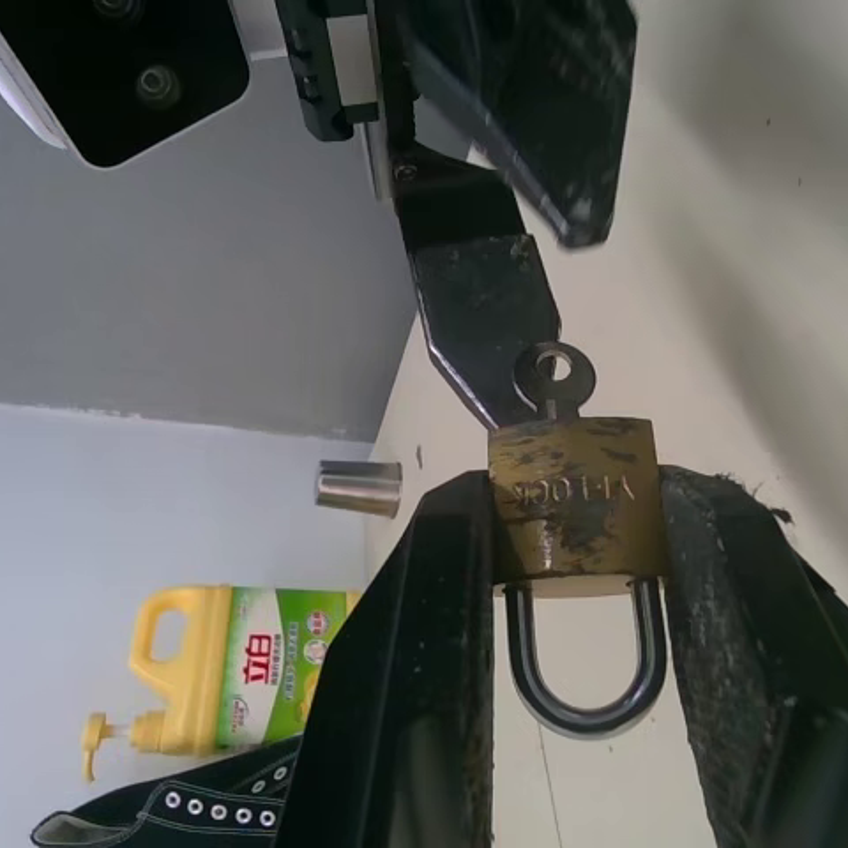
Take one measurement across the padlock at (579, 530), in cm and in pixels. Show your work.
Physical size ≈ 5.8 cm
Opposite edges: (570, 347), (590, 735)
Size in pixels = √((590 − 570)² + (735 − 347)²) = 389 px
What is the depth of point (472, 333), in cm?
12.3
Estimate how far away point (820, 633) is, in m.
0.06
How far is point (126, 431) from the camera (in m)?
0.71
